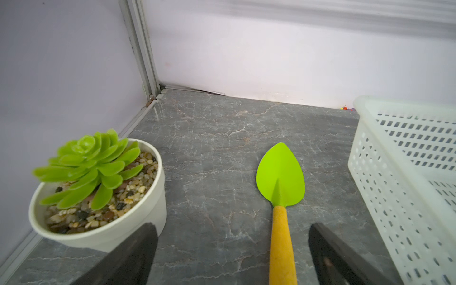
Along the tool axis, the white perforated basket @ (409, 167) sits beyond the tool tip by 5.4 cm.
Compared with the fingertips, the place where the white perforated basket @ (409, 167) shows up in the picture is higher.
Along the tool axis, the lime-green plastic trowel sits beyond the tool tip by 12.3 cm.
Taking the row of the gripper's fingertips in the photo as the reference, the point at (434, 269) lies below it.
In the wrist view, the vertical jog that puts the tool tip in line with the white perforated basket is 0.4 cm up.
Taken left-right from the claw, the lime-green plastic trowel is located 7.7 cm to the right.
